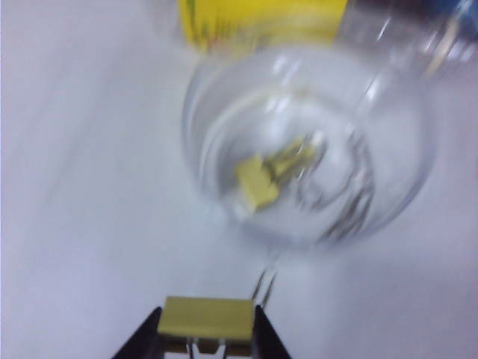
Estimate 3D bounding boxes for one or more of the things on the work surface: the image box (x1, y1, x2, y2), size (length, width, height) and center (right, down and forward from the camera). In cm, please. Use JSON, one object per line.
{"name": "clear glass bowl", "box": [183, 16, 434, 245], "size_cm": [14.3, 11.7, 4.3], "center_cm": [3.9, -3.0, 17.7]}

